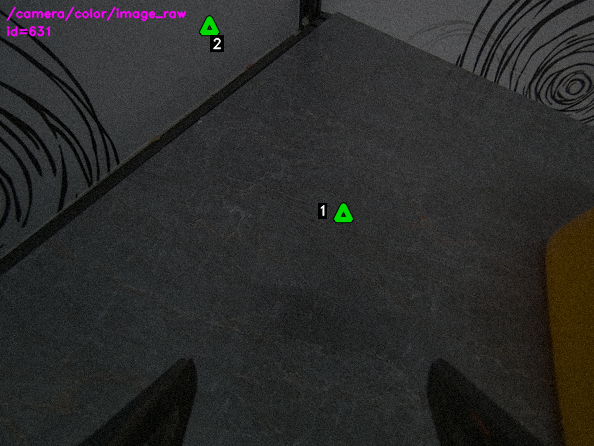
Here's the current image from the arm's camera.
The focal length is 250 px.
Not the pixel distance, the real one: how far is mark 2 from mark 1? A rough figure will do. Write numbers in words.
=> Two hundred eighty-six millimetres.
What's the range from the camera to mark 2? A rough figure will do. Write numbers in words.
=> Three hundred twenty-six millimetres.
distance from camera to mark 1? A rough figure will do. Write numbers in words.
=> Two hundred forty-one millimetres.
